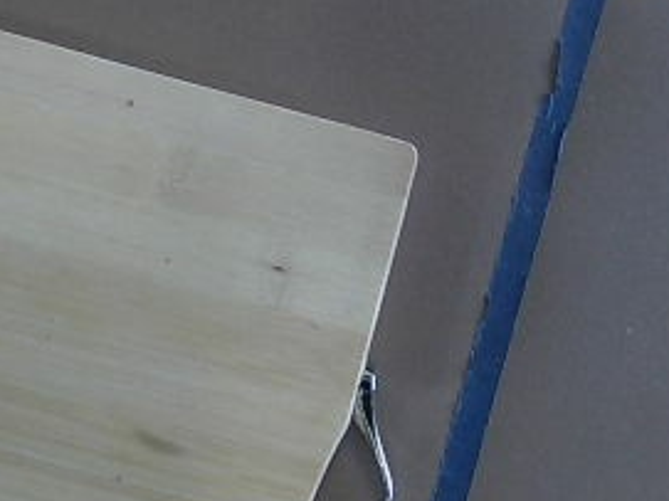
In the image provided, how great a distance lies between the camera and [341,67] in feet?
1.088

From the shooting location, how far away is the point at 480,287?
0.332m

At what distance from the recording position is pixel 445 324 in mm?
331

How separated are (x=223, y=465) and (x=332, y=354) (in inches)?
1.67

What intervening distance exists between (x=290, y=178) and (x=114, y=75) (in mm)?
55

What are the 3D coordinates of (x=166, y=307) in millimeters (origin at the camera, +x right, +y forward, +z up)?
(-46, 311, -15)

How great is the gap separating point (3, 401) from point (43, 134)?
2.86 inches

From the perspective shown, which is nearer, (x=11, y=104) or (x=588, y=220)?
(x=11, y=104)

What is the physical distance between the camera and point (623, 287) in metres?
0.333

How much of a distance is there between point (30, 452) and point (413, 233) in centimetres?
12.3

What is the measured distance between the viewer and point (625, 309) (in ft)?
1.094

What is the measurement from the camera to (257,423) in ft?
1.022

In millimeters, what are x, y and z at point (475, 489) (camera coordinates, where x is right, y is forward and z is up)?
(41, 330, -70)

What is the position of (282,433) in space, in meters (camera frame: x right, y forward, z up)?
(-0.014, 0.312, -0.050)

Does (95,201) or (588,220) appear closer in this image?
(95,201)

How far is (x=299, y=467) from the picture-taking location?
12.31 inches

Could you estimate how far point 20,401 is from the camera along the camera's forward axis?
30.8 centimetres

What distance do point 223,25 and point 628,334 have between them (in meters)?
0.148

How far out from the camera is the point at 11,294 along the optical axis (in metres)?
0.309

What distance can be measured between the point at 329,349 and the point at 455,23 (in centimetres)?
10.2
